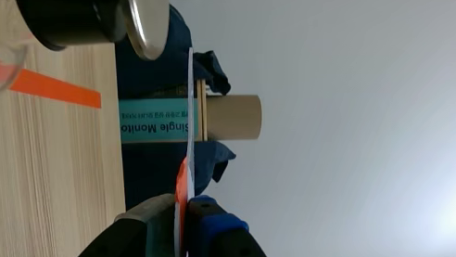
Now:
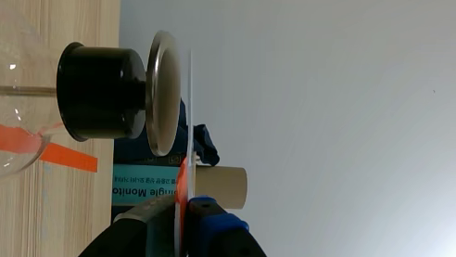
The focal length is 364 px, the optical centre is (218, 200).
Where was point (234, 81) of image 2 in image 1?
[243, 0]
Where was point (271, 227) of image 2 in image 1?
[289, 159]
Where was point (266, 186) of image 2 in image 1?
[282, 116]
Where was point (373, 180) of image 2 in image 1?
[396, 101]
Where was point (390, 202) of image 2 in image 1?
[415, 124]
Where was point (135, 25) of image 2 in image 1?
out of view
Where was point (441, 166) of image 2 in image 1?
out of view
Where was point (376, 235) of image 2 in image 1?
[399, 160]
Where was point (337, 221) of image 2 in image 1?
[358, 148]
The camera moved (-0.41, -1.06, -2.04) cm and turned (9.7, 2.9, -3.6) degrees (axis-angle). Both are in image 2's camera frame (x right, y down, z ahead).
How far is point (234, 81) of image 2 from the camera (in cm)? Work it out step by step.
Match in image 1: (243, 0)
Lens distortion: small
Without the rotation = (243, 0) rotated by (-9.7, -2.9, 3.6) degrees = (233, 76)
Parallax in y = 76 - 81 = -5 px, too small to triangulate
Depth ~ 102.4 cm
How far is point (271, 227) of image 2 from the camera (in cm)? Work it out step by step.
Match in image 1: (289, 159)
Lens distortion: small
Without the rotation = (289, 159) rotated by (-9.7, -2.9, 3.6) degrees = (270, 225)
Parallax in y = 225 - 227 = -2 px, too small to triangulate
Depth ~ 137.3 cm
